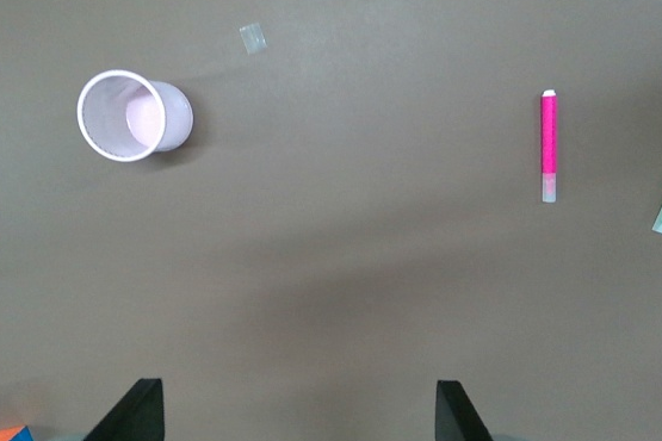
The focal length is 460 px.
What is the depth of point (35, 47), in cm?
54.0
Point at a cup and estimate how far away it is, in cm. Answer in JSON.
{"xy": [134, 116], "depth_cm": 54.9}
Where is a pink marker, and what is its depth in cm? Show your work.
Location: (548, 98)
Edge pixels: (549, 89), (549, 202)
Apparent size = 202 - 89 = 113 px
Real size ≈ 13.3 cm
Depth = focal length · real size / apparent size = 460 · 13.3 / 113 = 54.1 cm
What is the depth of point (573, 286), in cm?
58.5
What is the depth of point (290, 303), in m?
0.600
